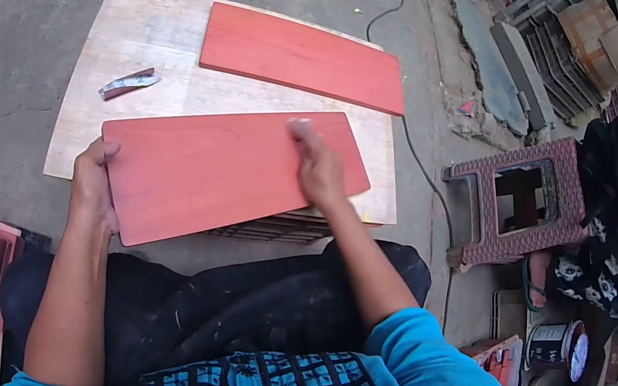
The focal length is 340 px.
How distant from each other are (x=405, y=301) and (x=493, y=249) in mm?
703

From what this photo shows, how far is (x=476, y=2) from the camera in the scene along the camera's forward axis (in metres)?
1.459

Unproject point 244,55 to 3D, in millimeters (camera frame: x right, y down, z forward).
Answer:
(-110, -238, 554)

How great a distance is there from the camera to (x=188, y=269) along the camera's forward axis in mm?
767

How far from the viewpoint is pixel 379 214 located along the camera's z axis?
61.6cm

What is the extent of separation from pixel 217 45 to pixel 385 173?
15.21 inches

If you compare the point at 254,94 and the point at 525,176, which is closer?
the point at 254,94

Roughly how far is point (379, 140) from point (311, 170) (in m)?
0.227

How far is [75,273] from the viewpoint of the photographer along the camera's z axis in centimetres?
24.9

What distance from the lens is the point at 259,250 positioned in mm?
841

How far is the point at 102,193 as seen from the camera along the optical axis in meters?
0.278

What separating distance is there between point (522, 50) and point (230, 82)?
1.633 metres

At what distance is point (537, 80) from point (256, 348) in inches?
69.44

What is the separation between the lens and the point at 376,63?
0.668 metres

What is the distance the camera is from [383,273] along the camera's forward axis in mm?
424

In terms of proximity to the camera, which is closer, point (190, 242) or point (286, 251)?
point (190, 242)

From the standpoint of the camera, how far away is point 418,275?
1.779 ft

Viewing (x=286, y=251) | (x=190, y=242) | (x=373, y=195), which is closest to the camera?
(x=373, y=195)

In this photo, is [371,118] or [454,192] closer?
[371,118]

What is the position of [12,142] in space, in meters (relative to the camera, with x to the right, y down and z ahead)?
(-0.746, -0.111, 0.614)

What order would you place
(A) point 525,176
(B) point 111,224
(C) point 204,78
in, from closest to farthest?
(B) point 111,224
(C) point 204,78
(A) point 525,176

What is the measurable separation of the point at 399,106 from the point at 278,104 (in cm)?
26.5

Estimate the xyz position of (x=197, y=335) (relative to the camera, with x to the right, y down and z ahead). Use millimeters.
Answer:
(-132, 179, 380)
